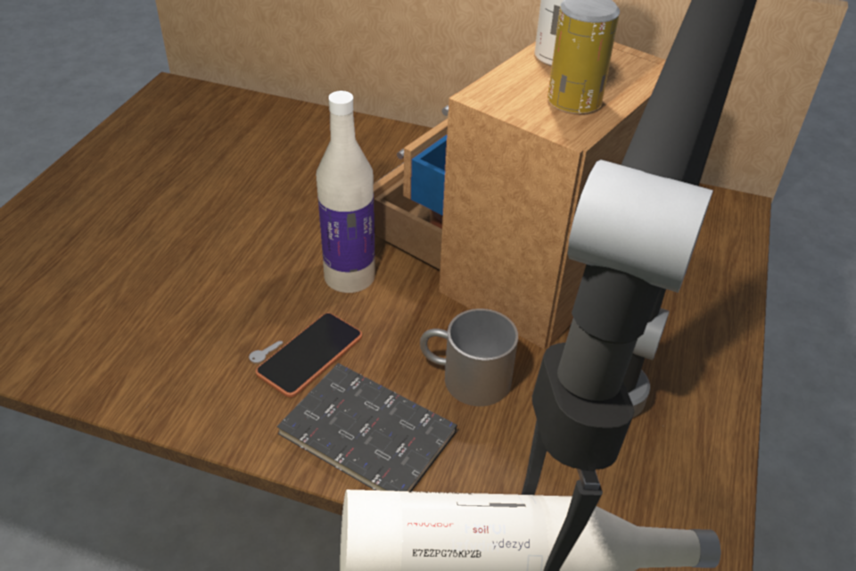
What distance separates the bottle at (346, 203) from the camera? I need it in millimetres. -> 1100 millimeters
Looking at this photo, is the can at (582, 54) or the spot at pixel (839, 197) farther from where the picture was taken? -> The spot at pixel (839, 197)
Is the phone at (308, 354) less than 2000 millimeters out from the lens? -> Yes
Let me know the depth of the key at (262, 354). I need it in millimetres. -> 1113 millimeters
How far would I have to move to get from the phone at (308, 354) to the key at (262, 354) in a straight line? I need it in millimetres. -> 63 millimeters
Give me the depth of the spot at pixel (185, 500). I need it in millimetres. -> 1750 millimeters
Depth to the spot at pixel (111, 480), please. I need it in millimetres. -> 1782 millimeters
